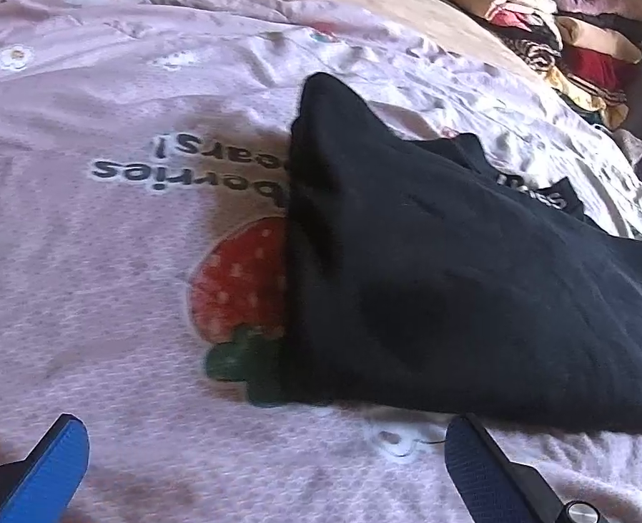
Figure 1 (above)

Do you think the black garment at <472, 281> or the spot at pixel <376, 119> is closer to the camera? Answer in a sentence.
I'd say the black garment at <472, 281>.
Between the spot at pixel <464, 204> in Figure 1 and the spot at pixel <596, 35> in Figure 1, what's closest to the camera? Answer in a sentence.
The spot at pixel <464, 204> in Figure 1 is closer.
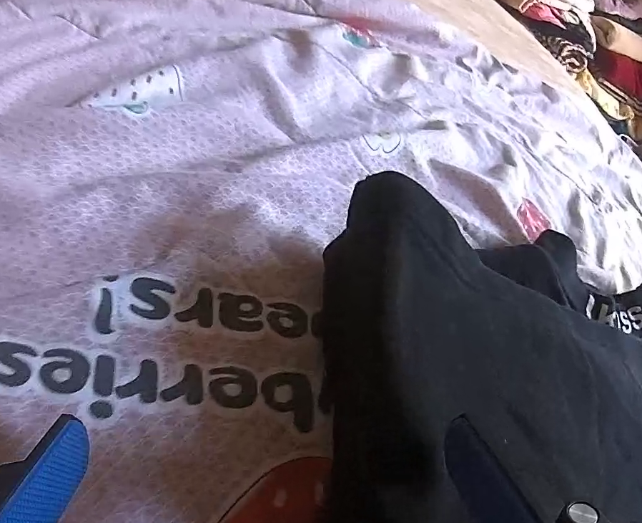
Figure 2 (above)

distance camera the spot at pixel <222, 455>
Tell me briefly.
12.9 cm, roughly.
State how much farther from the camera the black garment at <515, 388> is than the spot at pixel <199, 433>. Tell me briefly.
Roughly 3.4 cm farther from the camera.
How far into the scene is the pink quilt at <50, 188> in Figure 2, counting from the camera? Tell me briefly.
Looks like 15.6 cm.
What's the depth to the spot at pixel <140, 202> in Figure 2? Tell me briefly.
Roughly 17.1 cm.
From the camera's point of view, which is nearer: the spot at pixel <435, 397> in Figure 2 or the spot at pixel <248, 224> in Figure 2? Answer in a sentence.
The spot at pixel <435, 397> in Figure 2 is closer.
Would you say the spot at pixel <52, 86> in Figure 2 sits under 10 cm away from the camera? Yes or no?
no
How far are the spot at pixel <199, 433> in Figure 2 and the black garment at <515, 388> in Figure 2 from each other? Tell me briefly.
About 12.5 cm apart.
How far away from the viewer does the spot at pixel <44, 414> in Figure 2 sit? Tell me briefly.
Roughly 11.1 cm.
